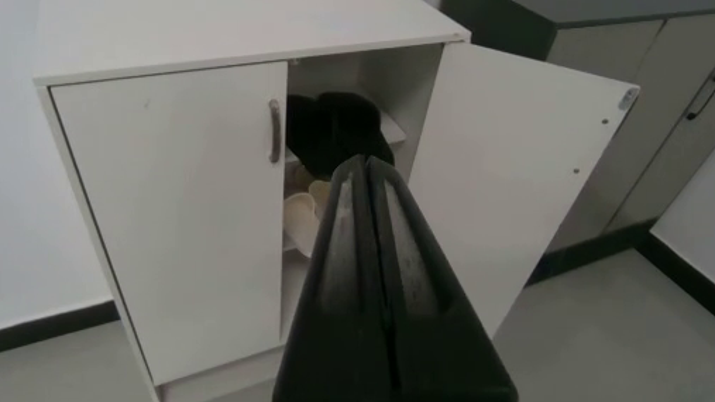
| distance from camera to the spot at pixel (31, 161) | 64 cm. |
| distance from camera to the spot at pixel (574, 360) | 101 cm. |
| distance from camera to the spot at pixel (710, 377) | 103 cm. |
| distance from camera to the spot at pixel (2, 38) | 53 cm. |
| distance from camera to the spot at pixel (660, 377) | 101 cm. |
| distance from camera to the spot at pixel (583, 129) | 55 cm. |
